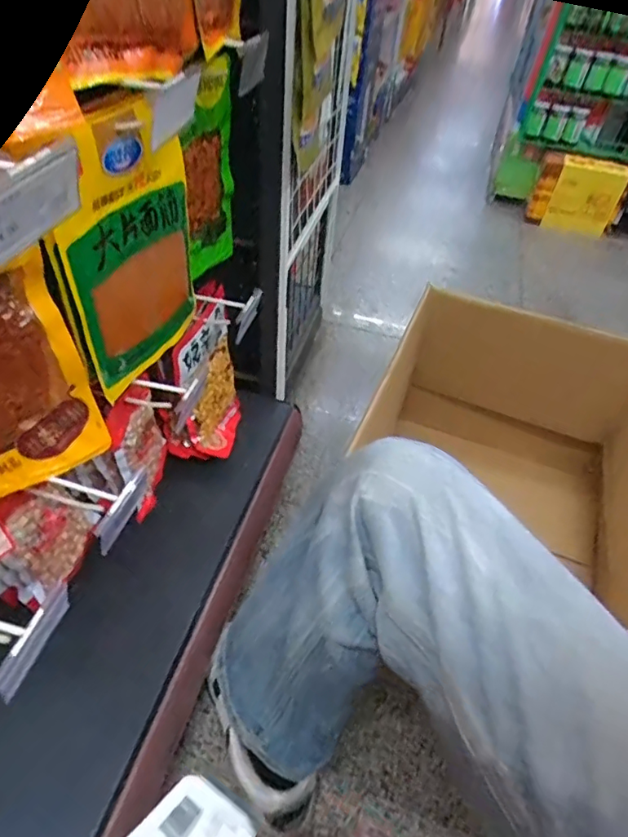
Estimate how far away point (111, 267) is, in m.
0.515
